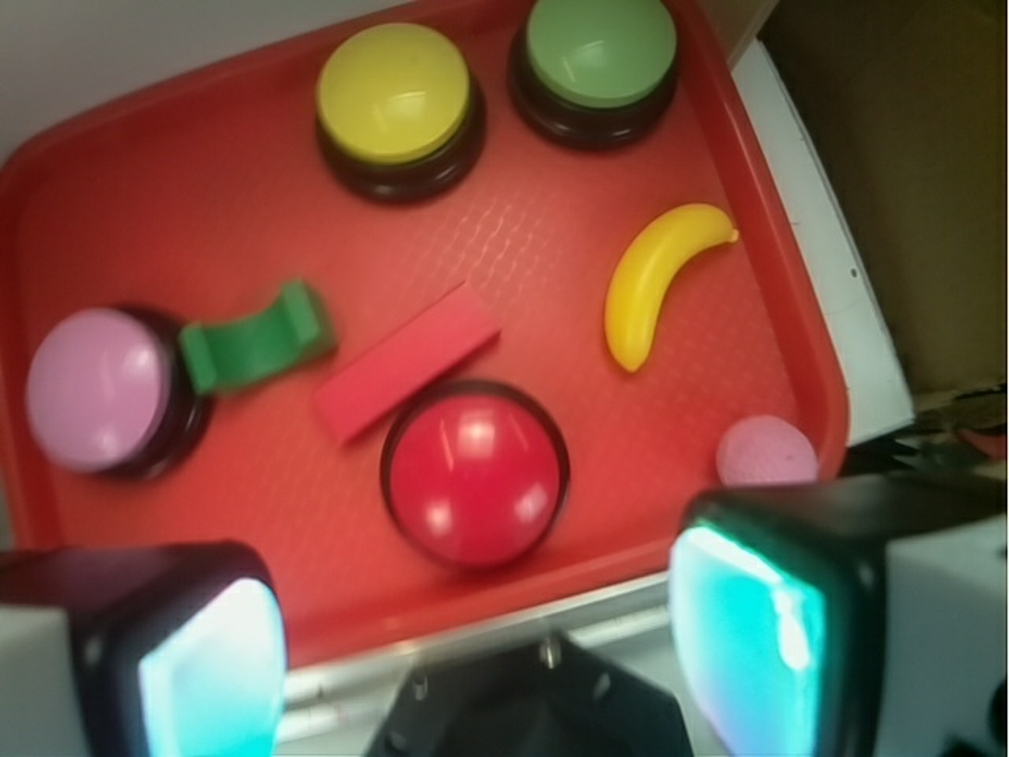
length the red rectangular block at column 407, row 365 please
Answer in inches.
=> 3.8
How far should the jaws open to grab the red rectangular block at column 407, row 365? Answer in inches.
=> 1.2
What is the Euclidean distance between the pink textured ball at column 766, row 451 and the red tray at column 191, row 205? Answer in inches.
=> 12.2
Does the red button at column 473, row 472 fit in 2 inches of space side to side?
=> no
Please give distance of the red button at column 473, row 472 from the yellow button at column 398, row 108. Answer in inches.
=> 6.8
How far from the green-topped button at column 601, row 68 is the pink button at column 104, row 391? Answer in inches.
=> 11.0
